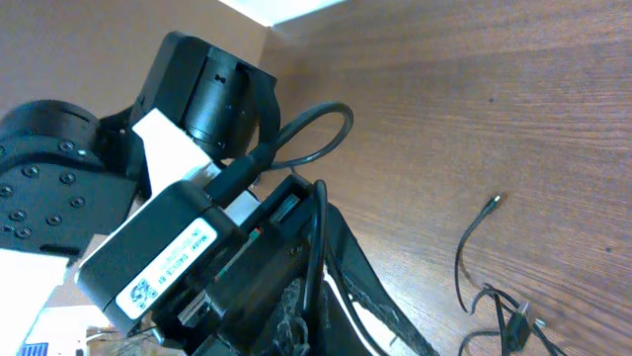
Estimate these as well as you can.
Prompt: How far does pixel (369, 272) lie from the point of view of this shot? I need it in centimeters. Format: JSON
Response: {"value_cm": 14.4}

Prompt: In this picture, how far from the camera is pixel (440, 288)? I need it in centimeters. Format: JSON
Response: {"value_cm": 39.2}

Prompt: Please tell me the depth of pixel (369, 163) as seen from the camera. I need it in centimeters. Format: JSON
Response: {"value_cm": 52.1}

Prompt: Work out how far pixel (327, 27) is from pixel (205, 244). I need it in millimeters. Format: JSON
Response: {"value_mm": 690}

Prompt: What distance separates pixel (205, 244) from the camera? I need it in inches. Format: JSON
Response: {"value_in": 4.1}

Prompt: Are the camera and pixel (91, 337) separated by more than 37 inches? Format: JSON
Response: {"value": true}

